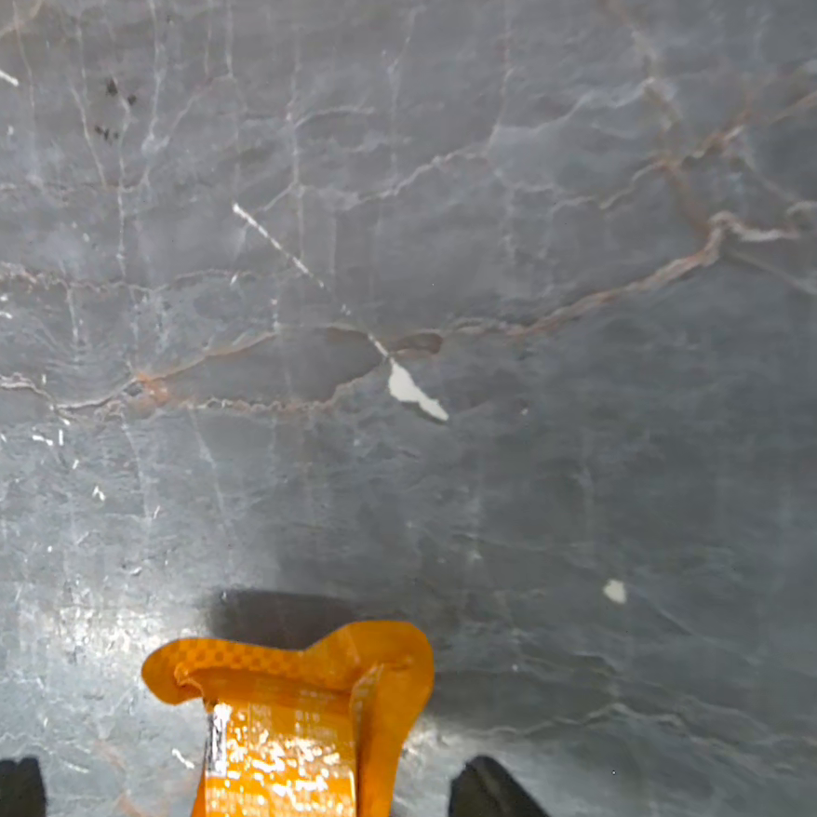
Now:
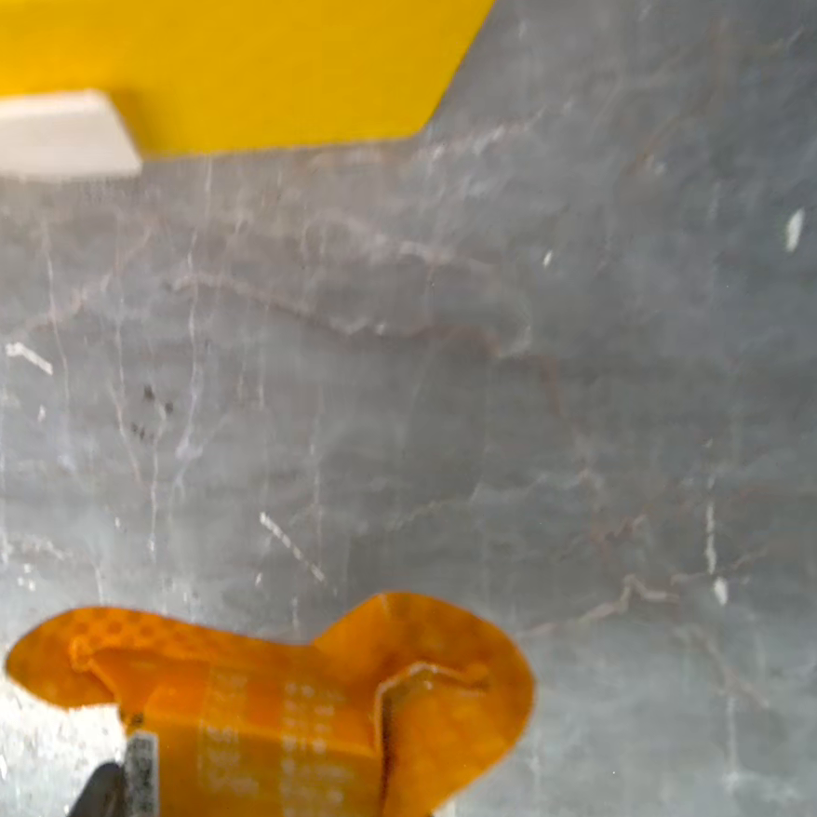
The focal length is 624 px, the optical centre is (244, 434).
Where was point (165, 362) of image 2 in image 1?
[126, 49]
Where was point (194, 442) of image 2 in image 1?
[160, 133]
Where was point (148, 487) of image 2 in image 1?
[114, 192]
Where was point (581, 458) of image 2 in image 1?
[641, 62]
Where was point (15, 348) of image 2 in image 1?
out of view
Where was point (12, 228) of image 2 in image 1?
out of view
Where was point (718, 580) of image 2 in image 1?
out of view
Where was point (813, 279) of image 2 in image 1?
out of view
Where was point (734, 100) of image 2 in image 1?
out of view
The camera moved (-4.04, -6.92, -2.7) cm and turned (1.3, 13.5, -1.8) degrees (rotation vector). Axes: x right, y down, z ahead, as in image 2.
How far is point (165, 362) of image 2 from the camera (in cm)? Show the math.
Same point in image 1: (126, 49)
Lens distortion: small, but non-square pixels can throw off triangulation
Depth by eye ≈ 17.4 cm
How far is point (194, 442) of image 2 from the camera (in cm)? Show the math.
Same point in image 1: (160, 133)
Lens distortion: small, but non-square pixels can throw off triangulation
Depth by eye ≈ 17.4 cm
